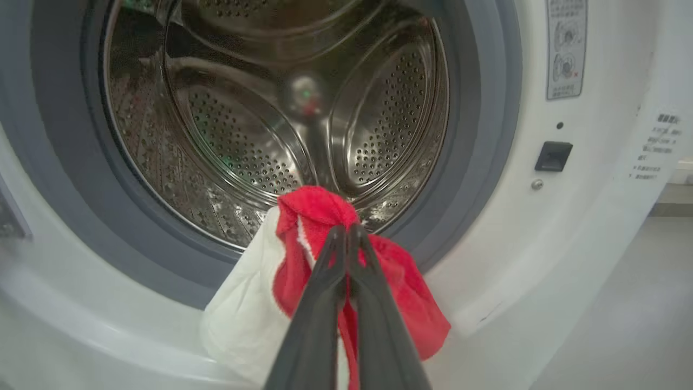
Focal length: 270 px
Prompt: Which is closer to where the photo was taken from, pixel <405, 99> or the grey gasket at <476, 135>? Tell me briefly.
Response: The grey gasket at <476, 135> is closest.

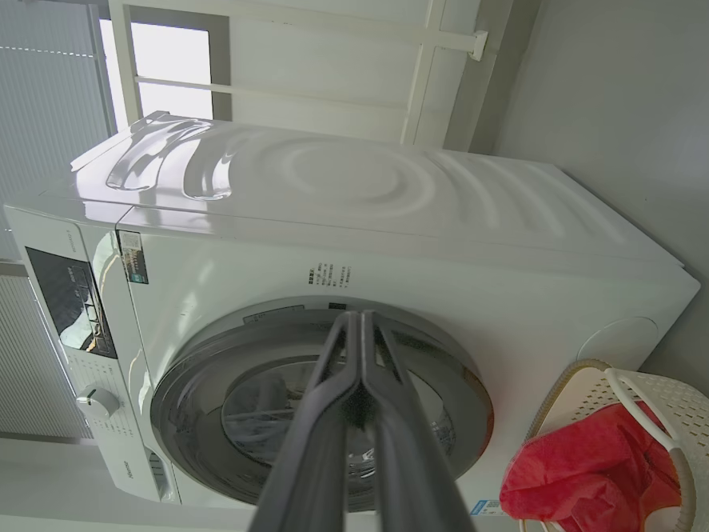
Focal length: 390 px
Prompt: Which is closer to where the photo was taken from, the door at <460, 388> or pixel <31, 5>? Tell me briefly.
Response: The door at <460, 388> is closest.

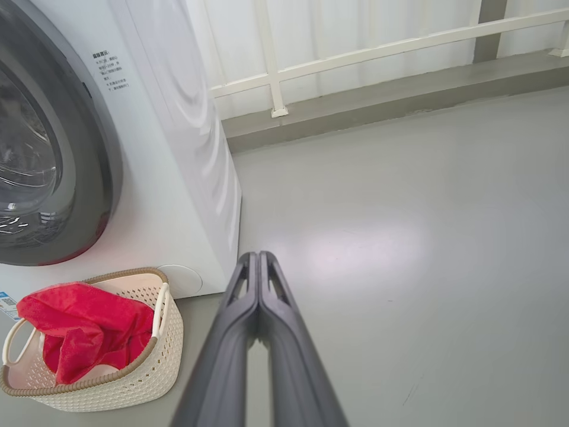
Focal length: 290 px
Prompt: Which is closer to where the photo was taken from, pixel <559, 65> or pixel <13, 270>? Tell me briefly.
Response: Pixel <13, 270> is closest.

